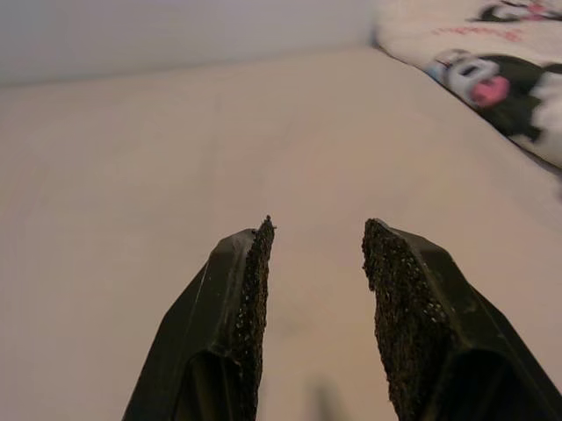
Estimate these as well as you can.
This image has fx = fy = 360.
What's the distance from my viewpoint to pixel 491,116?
39.3 centimeters.
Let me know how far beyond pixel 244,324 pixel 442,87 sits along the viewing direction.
43.4 centimeters.
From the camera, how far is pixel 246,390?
6.7 centimeters.
